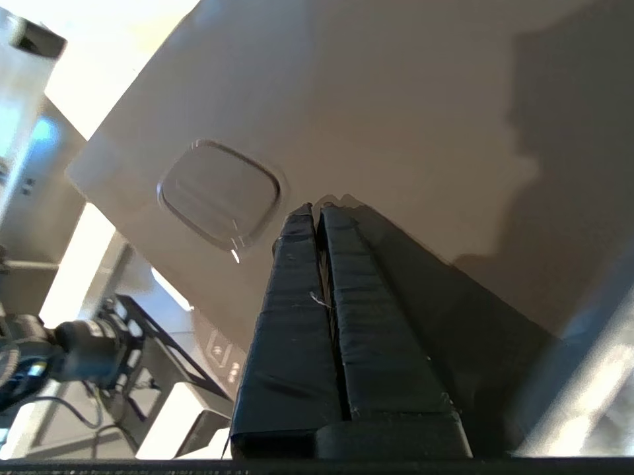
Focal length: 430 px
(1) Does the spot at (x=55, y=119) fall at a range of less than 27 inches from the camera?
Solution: no
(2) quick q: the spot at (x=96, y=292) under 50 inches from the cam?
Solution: yes
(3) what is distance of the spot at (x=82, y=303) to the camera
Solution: 29.5 inches
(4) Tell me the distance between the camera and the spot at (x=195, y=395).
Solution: 20.2 inches
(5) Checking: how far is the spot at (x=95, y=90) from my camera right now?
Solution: 32.0 inches
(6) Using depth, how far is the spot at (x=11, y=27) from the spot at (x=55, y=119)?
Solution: 8.3 inches
